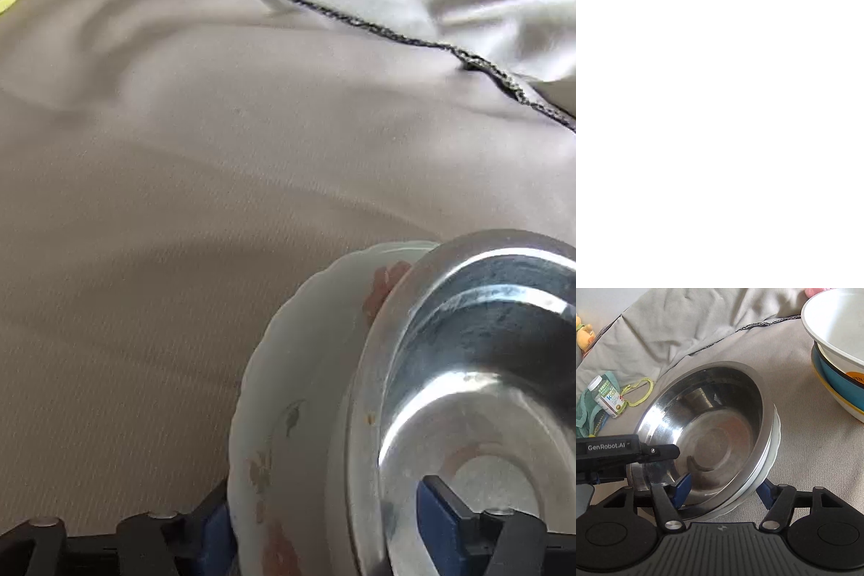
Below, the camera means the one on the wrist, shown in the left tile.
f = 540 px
**Question:** Has the steel bowl @ (547, 413) got more than 9 cm of space between it and the camera?
**Answer:** yes

**Question:** how far is it the steel bowl @ (547, 413) to the surface at (477, 128)
Reply in plain English.
**Answer:** About 23.3 cm, straight-line.

**Question:** depth of the surface at (512, 25)
Reply in plain English.
**Answer:** Approximately 40.6 cm.

**Question:** Looking at this photo, is the surface at (547, 253) farther from the camera than the surface at (477, 128)?
**Answer:** no

**Question:** How far does the camera sit from the surface at (225, 423)? Reply in plain English.
**Answer:** I'd estimate 18.1 cm.

**Question:** depth of the surface at (201, 301)
Reply in plain English.
**Answer:** Close to 20.5 cm.

**Question:** I need to know: is the surface at (131, 365) over 7 cm from the camera?
**Answer:** yes

